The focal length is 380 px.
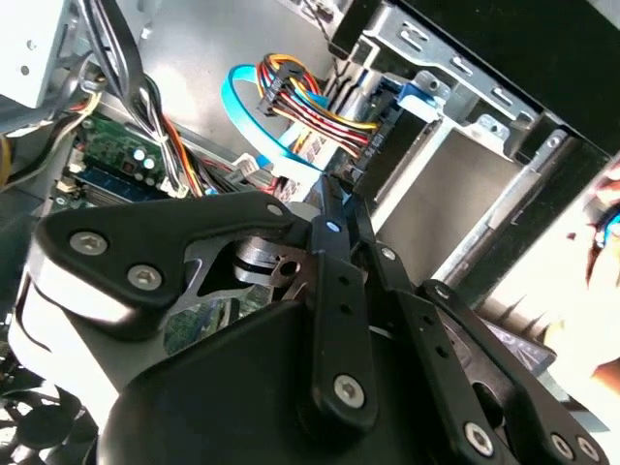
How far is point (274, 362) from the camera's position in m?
0.071

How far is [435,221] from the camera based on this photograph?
0.254 metres

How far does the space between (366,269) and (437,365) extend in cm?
4.4

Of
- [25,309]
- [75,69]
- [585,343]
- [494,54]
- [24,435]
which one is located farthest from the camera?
[585,343]

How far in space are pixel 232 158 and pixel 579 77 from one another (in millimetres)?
249

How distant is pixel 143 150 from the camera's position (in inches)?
11.82

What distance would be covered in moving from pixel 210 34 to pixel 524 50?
0.742ft

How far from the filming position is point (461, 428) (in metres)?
0.066

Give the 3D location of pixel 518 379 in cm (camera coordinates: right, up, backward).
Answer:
(5.1, -3.6, -9.2)

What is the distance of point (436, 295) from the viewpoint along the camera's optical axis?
0.115 metres

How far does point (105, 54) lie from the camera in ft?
0.646

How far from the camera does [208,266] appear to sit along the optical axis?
0.320 ft

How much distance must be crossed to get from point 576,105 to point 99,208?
6.82 inches

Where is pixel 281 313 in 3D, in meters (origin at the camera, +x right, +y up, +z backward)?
(-0.006, -0.018, -0.083)

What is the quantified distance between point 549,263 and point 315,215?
1.215 ft

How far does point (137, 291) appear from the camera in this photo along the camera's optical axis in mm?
68

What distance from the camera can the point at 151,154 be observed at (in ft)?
1.002

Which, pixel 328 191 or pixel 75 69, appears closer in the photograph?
pixel 328 191

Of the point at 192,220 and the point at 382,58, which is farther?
the point at 382,58

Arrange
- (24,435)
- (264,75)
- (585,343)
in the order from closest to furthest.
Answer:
(264,75), (24,435), (585,343)

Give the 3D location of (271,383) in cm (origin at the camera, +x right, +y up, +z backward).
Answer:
(-0.6, -2.7, -6.7)

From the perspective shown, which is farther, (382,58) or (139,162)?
(139,162)

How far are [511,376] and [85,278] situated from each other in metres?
0.096
